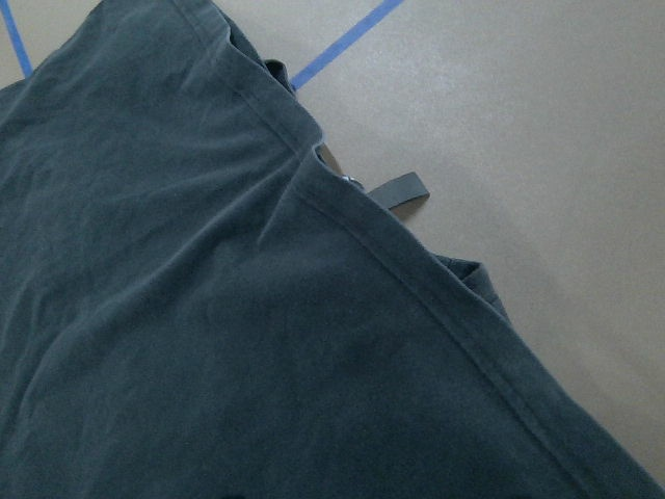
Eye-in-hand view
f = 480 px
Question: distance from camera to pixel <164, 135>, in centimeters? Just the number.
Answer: 32.5

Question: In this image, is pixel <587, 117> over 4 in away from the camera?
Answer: yes

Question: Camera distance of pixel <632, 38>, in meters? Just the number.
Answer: 0.234

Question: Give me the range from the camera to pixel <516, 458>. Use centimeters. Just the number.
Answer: 19.8

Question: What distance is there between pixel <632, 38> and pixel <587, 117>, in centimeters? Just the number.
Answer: 4.7

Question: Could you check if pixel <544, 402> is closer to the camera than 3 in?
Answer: no

